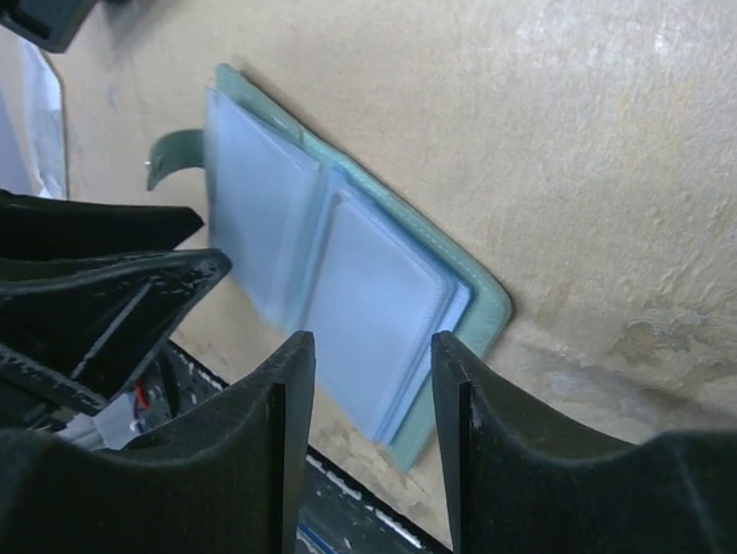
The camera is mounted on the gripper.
What depth would a depth sensor at the camera report for the point at (420, 470)? Reply in plain English. -> The distance between the lens and the point at (420, 470) is 217 mm.
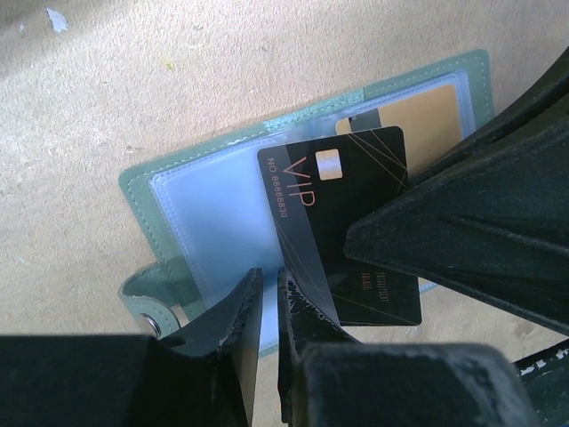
What depth would a depth sensor at the camera report for the point at (534, 81)? Reply in plain English. -> The distance between the lens and the point at (534, 81) is 159 mm.
